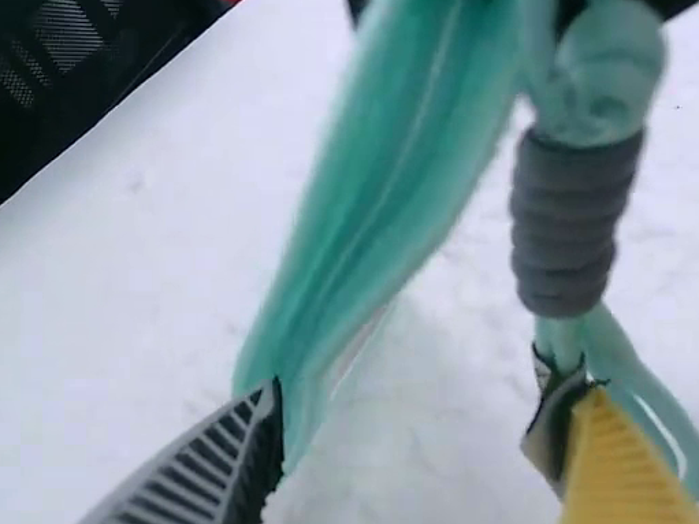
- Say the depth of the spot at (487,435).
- 0.245 metres
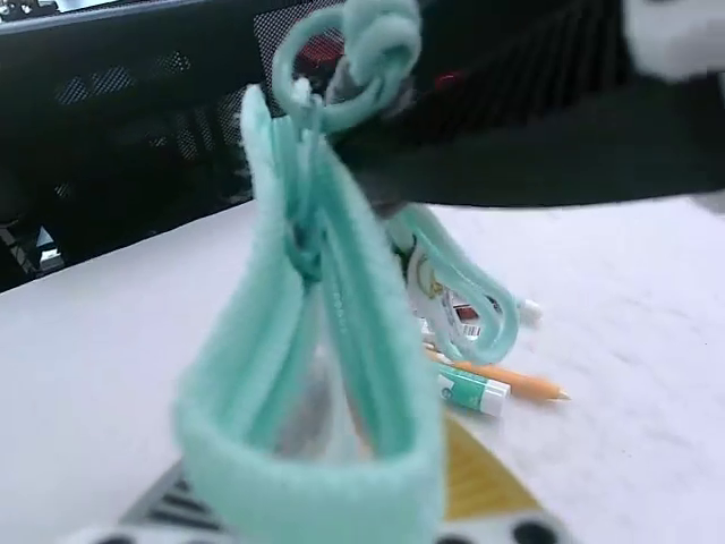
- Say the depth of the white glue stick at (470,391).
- 0.291 metres
